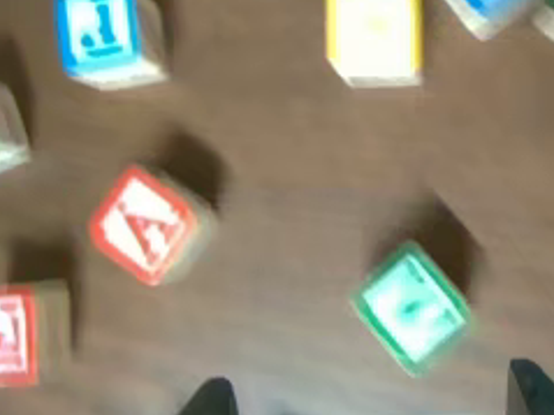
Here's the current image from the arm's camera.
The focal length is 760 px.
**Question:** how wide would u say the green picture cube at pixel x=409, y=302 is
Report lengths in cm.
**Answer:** 3.4

